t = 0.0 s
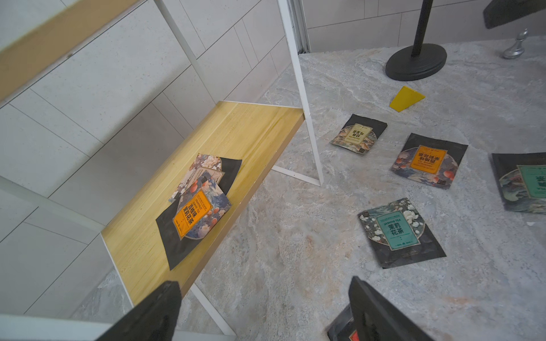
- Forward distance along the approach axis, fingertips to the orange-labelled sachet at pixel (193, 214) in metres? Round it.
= 0.12
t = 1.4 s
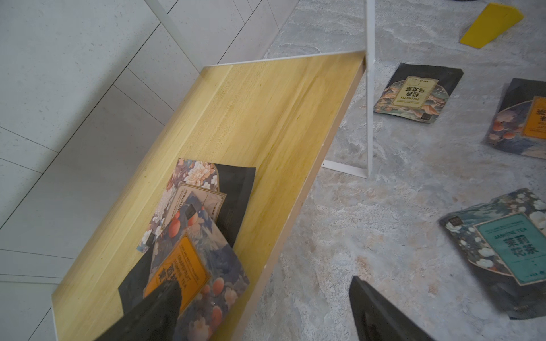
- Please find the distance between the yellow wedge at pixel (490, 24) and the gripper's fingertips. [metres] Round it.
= 0.42
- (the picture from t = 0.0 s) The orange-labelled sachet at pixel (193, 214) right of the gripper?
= no
